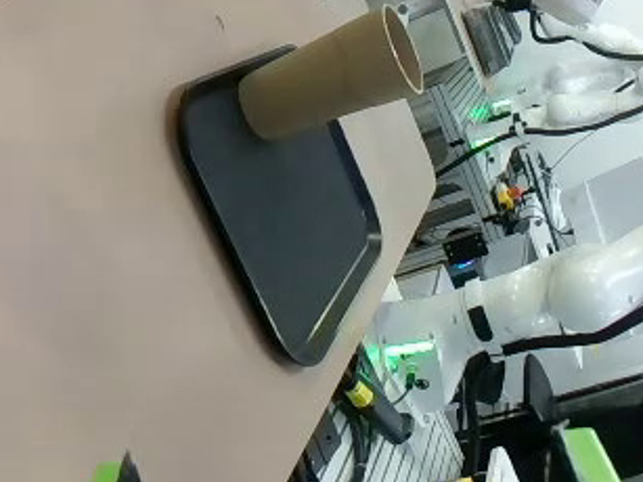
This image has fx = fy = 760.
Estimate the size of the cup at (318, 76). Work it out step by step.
Physical size ≈ 16.8 cm
Opposite edges: (242, 102), (413, 46)
Size in pixels = √((413 − 242)² + (102 − 46)²) = 180 px
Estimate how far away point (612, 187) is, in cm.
262.9
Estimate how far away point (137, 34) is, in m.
0.576
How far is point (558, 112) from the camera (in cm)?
268.5
